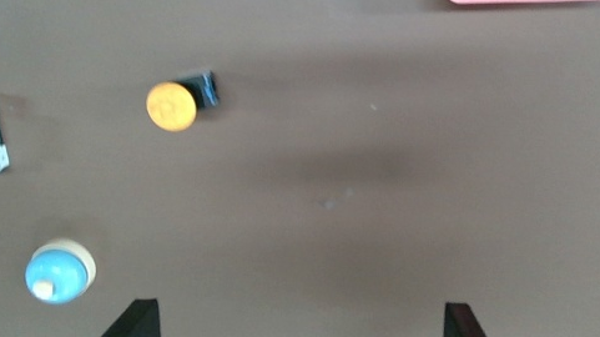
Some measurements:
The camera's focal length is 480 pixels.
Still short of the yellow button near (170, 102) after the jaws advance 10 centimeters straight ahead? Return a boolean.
true
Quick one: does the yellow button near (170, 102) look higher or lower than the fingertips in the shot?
higher
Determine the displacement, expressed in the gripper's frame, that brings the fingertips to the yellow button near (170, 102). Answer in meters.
0.122 meters to the left, then 0.063 meters up, then 0.232 meters forward
